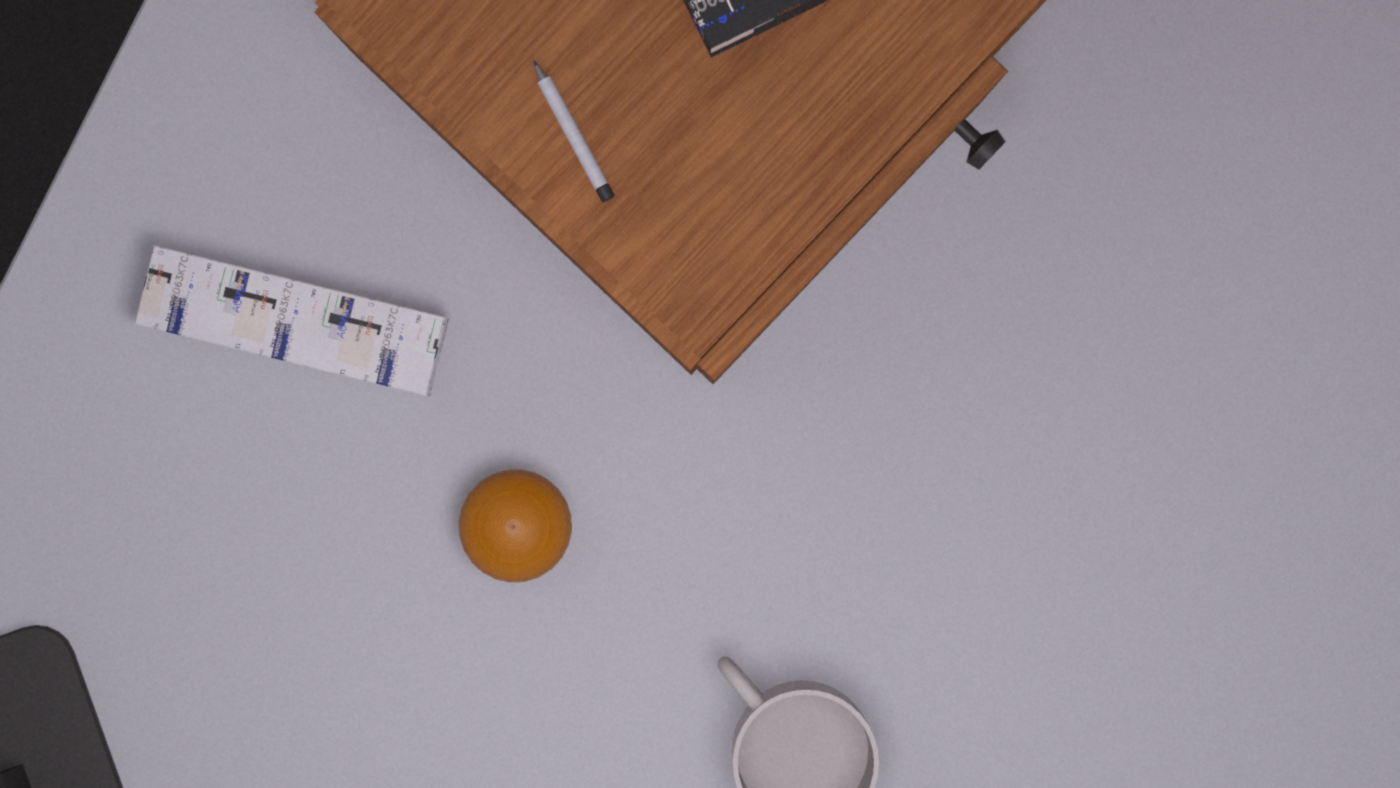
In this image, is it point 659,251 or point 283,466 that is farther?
point 283,466

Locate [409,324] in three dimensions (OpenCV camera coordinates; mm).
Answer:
(-185, -44, 2584)

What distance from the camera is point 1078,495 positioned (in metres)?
2.623

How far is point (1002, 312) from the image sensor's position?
103.29 inches

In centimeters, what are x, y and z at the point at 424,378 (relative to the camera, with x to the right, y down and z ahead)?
(-17.6, -1.0, 258.4)

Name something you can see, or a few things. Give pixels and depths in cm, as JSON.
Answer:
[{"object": "mug", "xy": [799, 736], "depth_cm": 261.8}]

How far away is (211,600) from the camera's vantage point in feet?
8.603

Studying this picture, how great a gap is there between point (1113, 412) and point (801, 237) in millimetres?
357

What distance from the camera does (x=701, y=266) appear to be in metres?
2.352

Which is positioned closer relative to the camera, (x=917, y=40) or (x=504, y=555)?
(x=917, y=40)

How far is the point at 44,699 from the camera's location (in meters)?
2.612

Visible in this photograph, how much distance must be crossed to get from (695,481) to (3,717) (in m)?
0.471

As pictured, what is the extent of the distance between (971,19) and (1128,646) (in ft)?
1.578

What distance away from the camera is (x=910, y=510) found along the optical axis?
2.623 metres

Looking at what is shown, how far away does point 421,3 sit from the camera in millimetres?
2353

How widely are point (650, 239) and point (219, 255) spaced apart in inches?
15.42

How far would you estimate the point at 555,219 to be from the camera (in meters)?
2.353
